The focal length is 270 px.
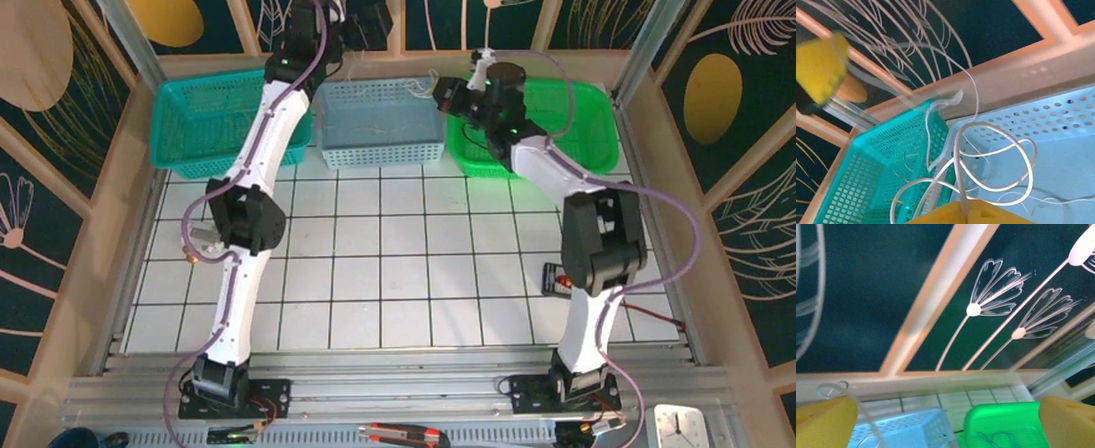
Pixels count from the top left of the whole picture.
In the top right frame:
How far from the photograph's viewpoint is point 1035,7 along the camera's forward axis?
29.9cm

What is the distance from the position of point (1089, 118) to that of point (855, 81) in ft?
1.600

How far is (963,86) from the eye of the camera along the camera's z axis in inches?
19.19

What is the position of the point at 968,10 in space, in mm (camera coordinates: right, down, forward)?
(28, -125, 336)

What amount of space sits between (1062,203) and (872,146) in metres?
0.502

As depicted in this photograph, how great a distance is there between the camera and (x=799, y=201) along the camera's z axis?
677 millimetres

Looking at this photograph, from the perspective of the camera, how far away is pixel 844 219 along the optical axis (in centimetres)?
63.3

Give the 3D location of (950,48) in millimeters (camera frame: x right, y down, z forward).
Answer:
(8, -95, 410)

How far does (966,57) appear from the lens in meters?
0.415

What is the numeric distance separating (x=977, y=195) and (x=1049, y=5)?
28.7 cm

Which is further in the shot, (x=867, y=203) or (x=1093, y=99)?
(x=867, y=203)

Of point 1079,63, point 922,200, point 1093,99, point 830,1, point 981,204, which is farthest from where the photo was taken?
point 830,1

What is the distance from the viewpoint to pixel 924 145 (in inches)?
16.93

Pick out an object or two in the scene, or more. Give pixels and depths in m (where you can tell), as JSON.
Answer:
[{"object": "cables", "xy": [962, 182]}, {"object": "teal basket", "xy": [869, 182], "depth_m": 0.690}]

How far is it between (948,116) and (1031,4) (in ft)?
1.163

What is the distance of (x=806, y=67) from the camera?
0.247m

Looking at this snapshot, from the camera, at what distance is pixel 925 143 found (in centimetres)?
43.3

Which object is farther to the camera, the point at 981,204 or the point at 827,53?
the point at 827,53
